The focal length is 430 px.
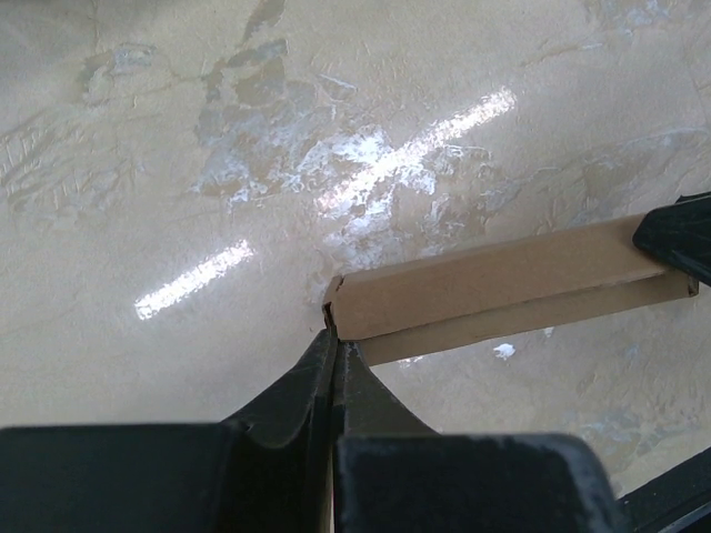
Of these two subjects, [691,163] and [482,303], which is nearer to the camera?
[482,303]

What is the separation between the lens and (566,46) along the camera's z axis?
8.95 inches

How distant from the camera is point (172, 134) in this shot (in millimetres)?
228

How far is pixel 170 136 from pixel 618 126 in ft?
0.784

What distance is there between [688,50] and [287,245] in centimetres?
23.7

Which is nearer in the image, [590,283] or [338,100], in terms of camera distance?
[590,283]

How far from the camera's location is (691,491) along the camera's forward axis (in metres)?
0.243

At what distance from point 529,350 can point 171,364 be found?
0.196 m

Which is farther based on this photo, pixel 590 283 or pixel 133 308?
pixel 133 308

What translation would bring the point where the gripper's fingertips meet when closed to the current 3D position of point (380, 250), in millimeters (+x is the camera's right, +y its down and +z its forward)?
(18, -35, 84)

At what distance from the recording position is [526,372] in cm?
23.7

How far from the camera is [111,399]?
9.28 inches

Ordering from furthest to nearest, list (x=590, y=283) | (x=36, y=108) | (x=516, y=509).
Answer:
(x=36, y=108), (x=590, y=283), (x=516, y=509)

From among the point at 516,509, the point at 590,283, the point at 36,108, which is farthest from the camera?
the point at 36,108

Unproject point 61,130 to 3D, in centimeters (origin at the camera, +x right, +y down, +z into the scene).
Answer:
(-16.0, -7.4, 22.7)

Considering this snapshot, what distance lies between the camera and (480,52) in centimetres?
22.7

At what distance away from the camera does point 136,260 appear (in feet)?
0.760

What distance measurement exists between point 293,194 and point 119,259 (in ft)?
0.329

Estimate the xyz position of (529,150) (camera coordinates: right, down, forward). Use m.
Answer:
(0.089, -0.064, 0.230)

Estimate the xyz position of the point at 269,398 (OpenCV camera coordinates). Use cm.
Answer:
(-1.9, 2.7, 9.0)

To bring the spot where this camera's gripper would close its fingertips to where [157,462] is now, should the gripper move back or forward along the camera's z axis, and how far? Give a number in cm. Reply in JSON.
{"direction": "back", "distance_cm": 11.6}

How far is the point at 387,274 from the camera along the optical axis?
0.482ft

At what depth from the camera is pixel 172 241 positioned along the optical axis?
0.231 metres

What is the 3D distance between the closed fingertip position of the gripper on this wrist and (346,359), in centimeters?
3.3

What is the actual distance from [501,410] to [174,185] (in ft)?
0.705

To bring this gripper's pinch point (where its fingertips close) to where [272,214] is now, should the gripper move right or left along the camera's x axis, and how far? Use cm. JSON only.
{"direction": "left", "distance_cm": 4.0}

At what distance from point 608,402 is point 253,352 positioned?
198mm
